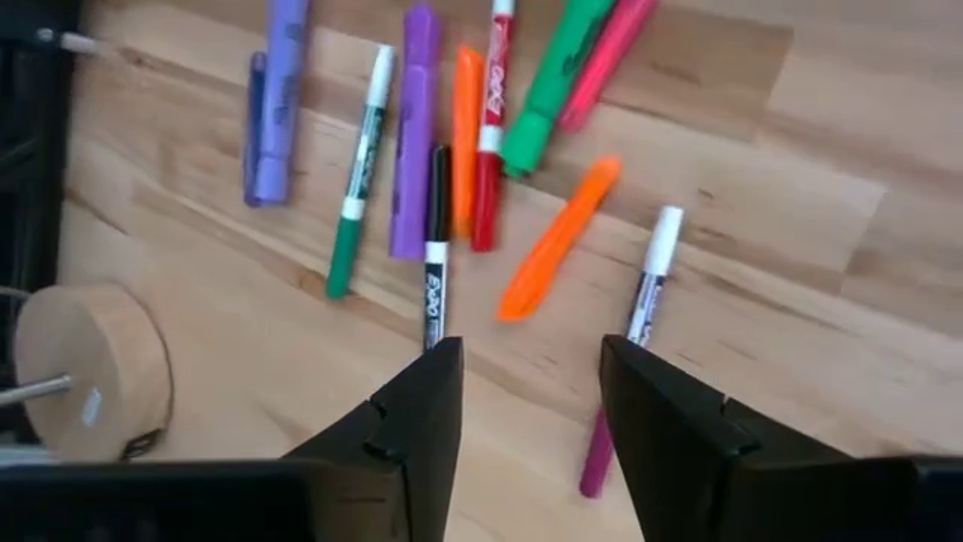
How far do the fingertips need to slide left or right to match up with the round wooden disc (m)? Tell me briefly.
0.292m left, roughly.

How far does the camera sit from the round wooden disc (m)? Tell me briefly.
Somewhere near 0.336m.

